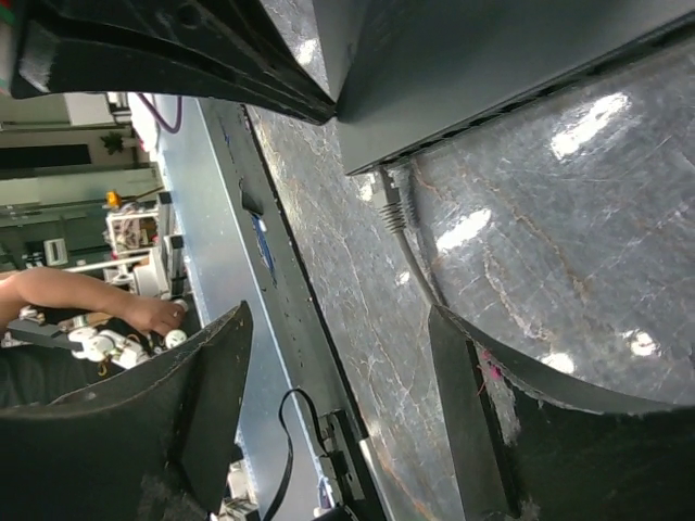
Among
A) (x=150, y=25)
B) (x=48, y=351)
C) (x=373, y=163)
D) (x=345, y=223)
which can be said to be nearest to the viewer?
(x=150, y=25)

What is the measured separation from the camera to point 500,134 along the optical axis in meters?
0.16

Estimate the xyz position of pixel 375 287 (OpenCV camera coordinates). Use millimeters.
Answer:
(18, 16, 265)

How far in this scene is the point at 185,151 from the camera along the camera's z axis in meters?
0.67

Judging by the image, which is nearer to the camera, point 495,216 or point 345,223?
point 495,216

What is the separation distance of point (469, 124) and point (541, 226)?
0.150ft

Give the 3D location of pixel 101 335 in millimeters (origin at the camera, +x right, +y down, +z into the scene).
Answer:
(-528, 161, 912)

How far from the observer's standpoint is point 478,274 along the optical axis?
0.19 m

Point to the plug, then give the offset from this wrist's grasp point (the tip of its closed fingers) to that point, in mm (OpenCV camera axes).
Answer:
(392, 204), offset (25, -49, 63)

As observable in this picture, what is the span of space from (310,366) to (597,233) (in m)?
0.29

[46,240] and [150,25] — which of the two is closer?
[150,25]

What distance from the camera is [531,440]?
0.230ft

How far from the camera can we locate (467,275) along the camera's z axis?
7.61 inches

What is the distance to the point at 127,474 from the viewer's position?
0.213 feet

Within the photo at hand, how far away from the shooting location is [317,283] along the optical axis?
1.116 ft

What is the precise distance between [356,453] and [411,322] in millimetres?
147

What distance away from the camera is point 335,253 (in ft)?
1.00

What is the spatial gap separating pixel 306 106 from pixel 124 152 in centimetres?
537.6
